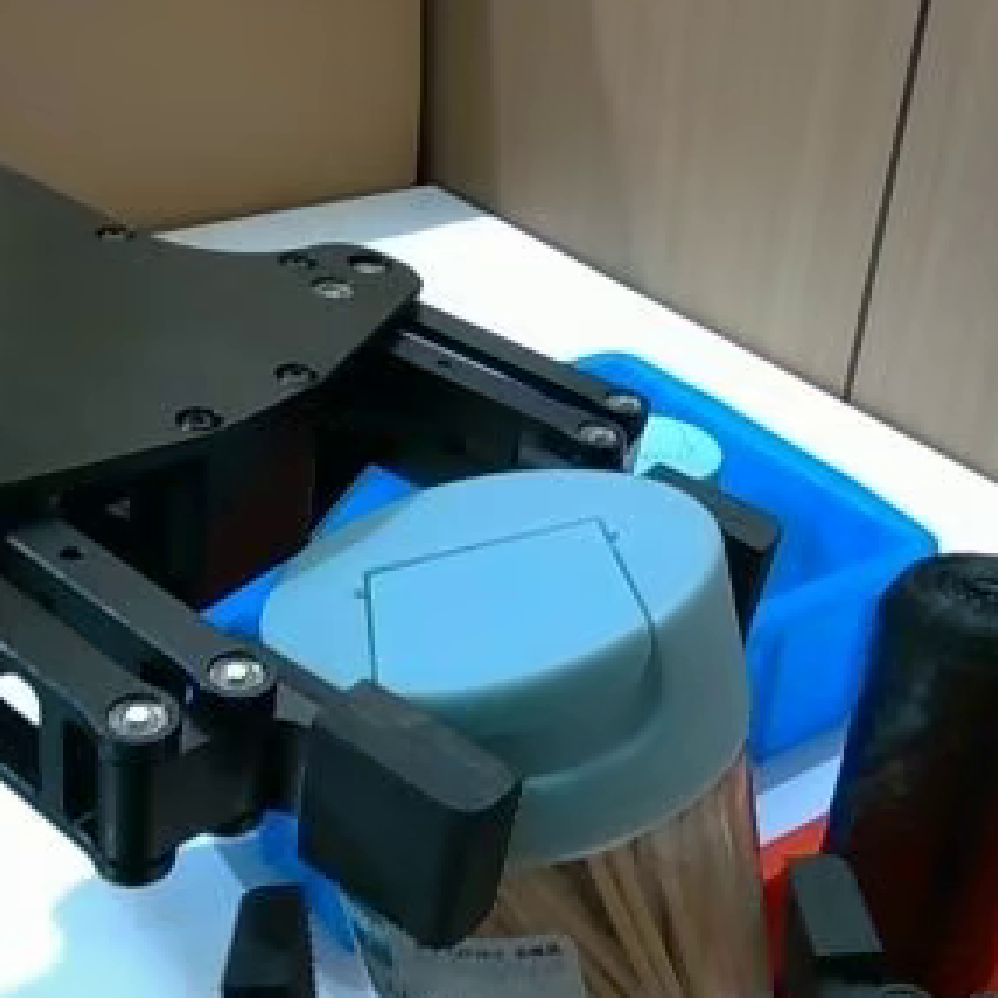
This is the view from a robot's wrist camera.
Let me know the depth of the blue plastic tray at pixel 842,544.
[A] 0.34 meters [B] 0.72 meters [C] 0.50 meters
C
